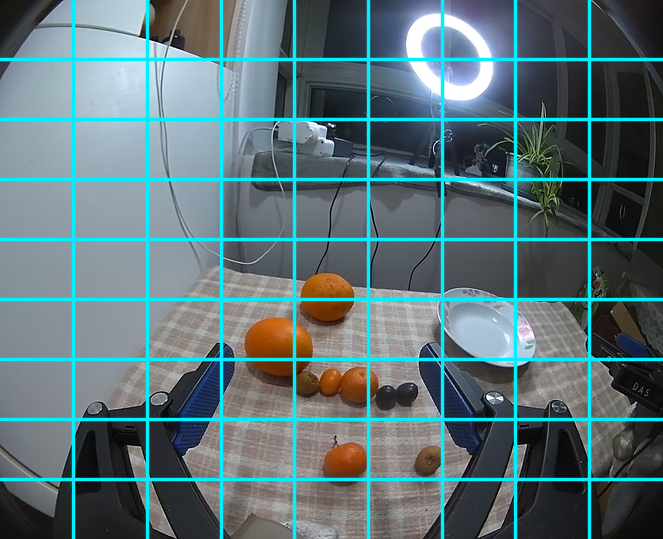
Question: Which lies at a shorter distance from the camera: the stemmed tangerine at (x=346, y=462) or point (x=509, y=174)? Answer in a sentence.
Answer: The stemmed tangerine at (x=346, y=462) is nearer.

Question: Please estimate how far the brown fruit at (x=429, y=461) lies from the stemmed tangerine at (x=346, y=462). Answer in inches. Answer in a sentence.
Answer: It comes to 3.0 inches.

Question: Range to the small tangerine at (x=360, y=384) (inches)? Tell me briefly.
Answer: Looks like 9.2 inches.

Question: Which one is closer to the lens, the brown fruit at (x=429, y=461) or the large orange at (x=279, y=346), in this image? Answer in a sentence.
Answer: The brown fruit is closer to the camera.

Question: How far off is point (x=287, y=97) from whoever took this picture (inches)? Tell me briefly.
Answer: About 38.1 inches from the camera.

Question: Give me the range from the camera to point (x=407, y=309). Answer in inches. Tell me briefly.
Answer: About 15.2 inches.

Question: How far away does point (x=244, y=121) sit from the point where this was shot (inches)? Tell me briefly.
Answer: About 18.8 inches from the camera.

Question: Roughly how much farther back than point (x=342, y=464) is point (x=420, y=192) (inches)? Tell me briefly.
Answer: Around 13.9 inches, I think.

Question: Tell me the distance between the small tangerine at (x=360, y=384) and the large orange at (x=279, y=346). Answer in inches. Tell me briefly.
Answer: Roughly 3.5 inches.

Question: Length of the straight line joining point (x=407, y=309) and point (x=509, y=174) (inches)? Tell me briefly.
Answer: approx 21.7 inches

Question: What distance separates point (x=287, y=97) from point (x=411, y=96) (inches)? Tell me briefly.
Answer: Straight line: 23.3 inches.

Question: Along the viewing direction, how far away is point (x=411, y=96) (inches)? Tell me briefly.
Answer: Estimated at 37.7 inches.

